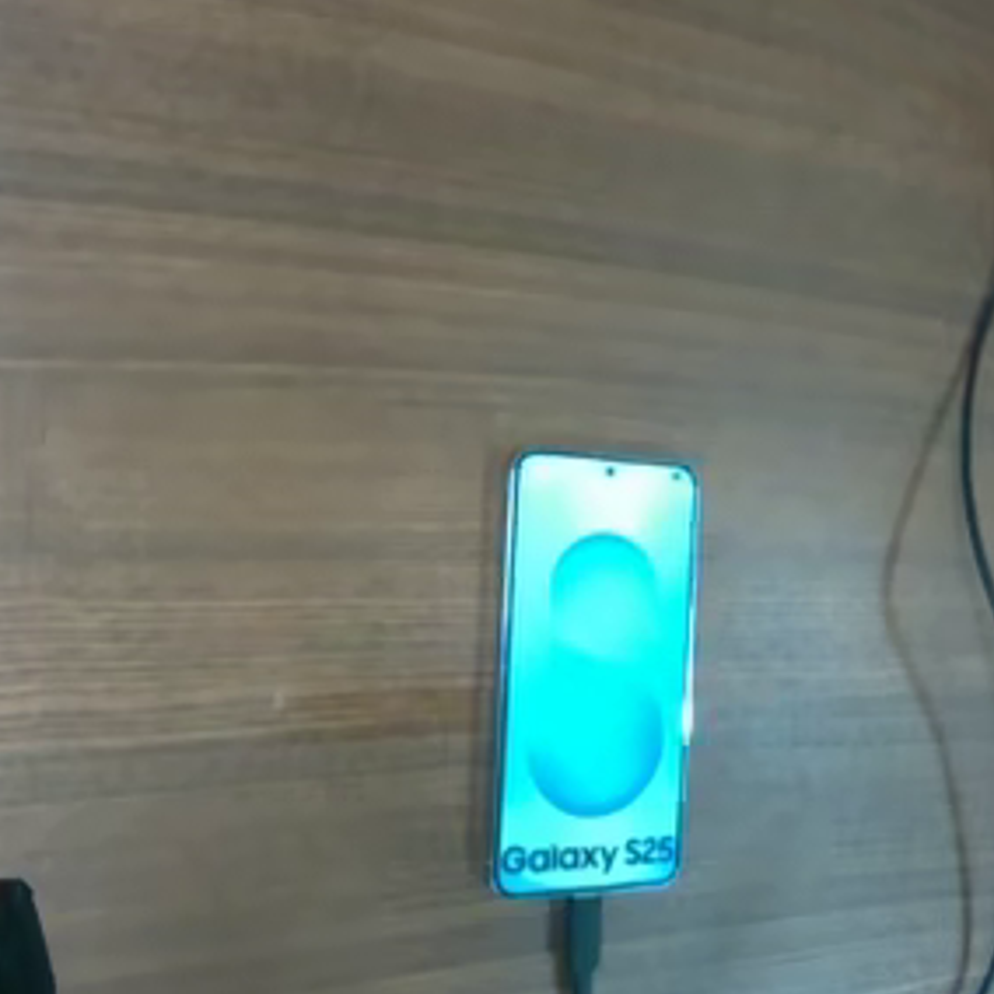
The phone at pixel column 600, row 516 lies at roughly 38.2 centimeters from the camera.
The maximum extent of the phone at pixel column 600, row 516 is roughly 14.4 centimeters.
